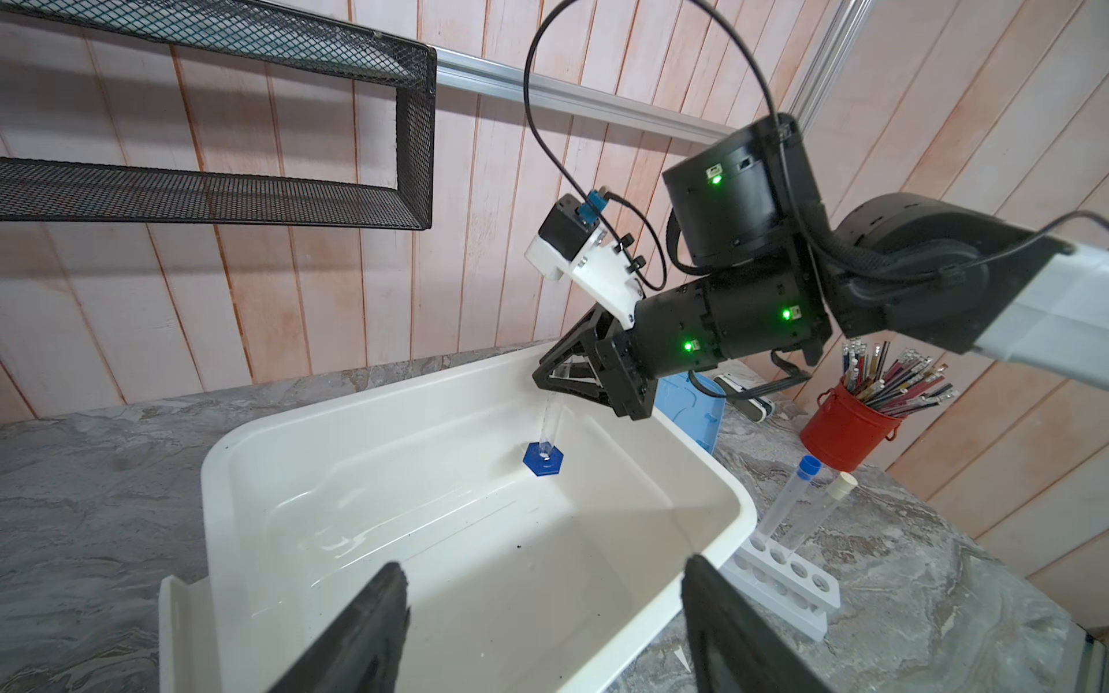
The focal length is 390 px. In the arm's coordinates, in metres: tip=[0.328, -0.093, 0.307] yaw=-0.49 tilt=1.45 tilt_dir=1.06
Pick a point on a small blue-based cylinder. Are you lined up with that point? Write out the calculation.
Small blue-based cylinder: pixel (543, 459)
Going straight down, the gripper lands: below the image
Error right in the image ≈ 0.045 m
Error up in the image ≈ 0.241 m
Image right, in the arm's axes = (cos(yaw), sin(yaw)) = (cos(-0.49), sin(-0.49)) = (0.882, -0.471)
Image up, in the arm's axes = (-sin(yaw), cos(yaw)) = (0.471, 0.882)
Move = error right × image right + error up × image up = 0.045 × (0.882, -0.471) + 0.241 × (0.471, 0.882) = (0.153, 0.191) m
Goal = tip + move = (0.328, -0.093) + (0.153, 0.191) = (0.481, 0.098) m
Length of the move = √(0.153² + 0.191²) = 0.245 m
Lined up (within 0.02 m)? 0.245 ≥ 0.02, so no
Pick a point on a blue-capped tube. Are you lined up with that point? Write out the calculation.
Blue-capped tube: pixel (792, 498)
Going straight down, the gripper lands: below the image
Error right in the image ≈ 0.287 m
Error up in the image ≈ 0.194 m
Image right, in the arm's axes = (cos(yaw), sin(yaw)) = (cos(-0.49), sin(-0.49)) = (0.882, -0.471)
Image up, in the arm's axes = (-sin(yaw), cos(yaw)) = (0.471, 0.882)
Move = error right × image right + error up × image up = 0.287 × (0.882, -0.471) + 0.194 × (0.471, 0.882) = (0.345, 0.036) m
Goal = tip + move = (0.328, -0.093) + (0.345, 0.036) = (0.673, -0.057) m
Length of the move = √(0.345² + 0.036²) = 0.347 m
Lined up (within 0.02 m)? 0.347 ≥ 0.02, so no
